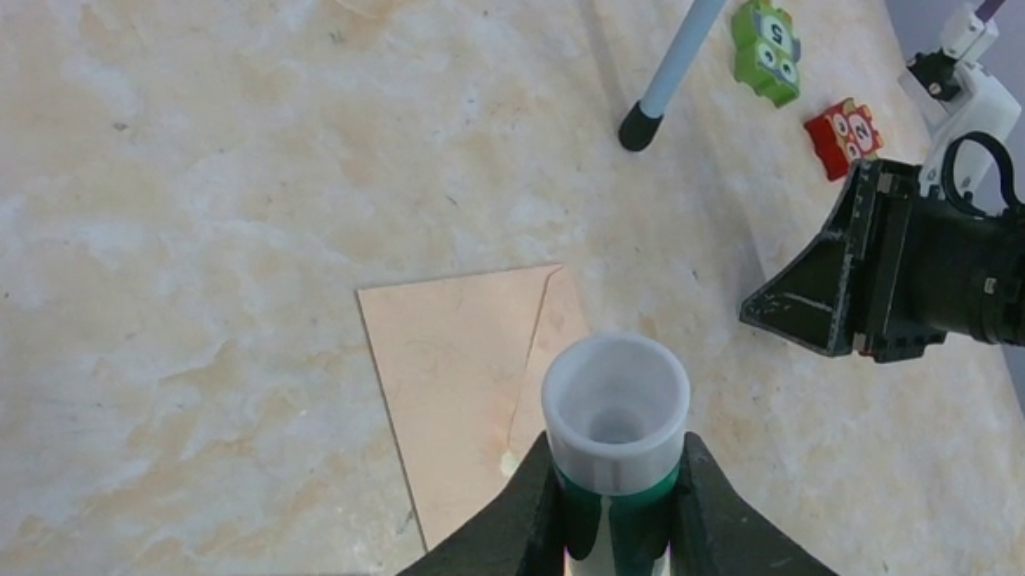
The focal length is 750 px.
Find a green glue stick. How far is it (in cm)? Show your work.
Location: (613, 395)
Edge pixels: (556, 473), (676, 473)
Apparent span = 676 - 556 = 120 px
Actual span ≈ 1.8 cm
Distance = focal length · actual span / apparent span = 750 · 1.8 / 120 = 11.2 cm
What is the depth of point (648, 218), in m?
0.43
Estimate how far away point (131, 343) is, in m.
0.25
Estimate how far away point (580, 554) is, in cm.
12.8
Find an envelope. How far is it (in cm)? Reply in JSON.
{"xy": [470, 334], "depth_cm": 33.5}
